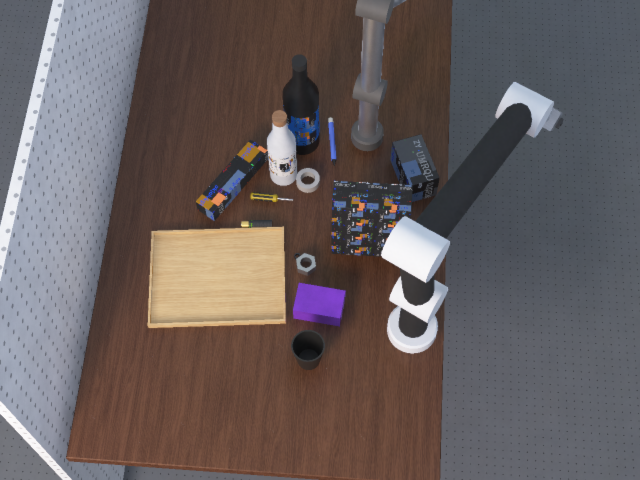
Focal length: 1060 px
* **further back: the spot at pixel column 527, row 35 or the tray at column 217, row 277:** The spot at pixel column 527, row 35.
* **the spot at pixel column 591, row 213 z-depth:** 3.01 meters.
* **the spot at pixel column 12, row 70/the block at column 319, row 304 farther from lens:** The spot at pixel column 12, row 70.
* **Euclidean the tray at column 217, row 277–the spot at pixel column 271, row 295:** 0.12 meters.
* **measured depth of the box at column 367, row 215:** 2.08 meters.
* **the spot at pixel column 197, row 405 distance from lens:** 2.10 meters.
